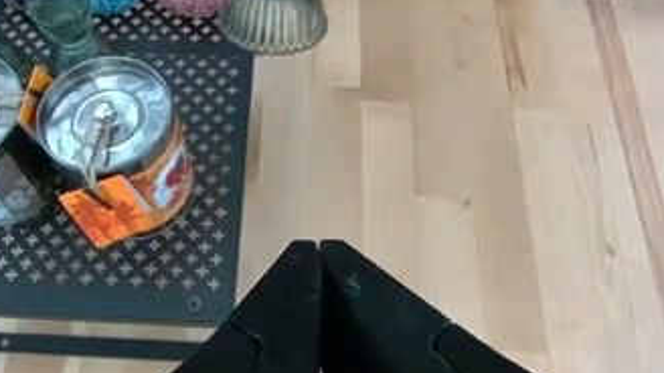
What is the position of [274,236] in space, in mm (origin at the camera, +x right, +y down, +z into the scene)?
(-51, 42, 563)

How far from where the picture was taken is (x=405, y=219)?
578 millimetres

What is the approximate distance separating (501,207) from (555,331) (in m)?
0.110

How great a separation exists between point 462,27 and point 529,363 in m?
0.336

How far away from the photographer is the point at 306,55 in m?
0.654

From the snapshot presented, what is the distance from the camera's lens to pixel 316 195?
22.95 inches

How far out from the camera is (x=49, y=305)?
1.258ft

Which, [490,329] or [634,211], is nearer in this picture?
[490,329]

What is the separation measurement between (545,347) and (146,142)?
35.8cm

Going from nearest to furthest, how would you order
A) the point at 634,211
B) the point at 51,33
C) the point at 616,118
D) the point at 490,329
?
the point at 51,33 < the point at 490,329 < the point at 634,211 < the point at 616,118

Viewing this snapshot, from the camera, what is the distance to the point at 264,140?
1.985 ft

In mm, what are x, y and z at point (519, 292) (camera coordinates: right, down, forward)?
(149, 85, 556)

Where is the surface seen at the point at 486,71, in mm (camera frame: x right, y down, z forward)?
(149, -113, 658)

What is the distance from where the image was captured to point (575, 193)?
0.601 metres

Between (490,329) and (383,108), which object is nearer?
(490,329)

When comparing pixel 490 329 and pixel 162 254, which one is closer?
pixel 162 254

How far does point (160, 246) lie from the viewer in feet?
1.336

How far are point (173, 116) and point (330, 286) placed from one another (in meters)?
0.284

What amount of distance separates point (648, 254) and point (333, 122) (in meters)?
0.288

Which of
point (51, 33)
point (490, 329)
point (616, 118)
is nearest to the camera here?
point (51, 33)

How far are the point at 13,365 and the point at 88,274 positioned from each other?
0.166 meters

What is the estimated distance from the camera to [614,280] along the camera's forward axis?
22.30 inches

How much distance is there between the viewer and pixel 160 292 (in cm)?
39.3
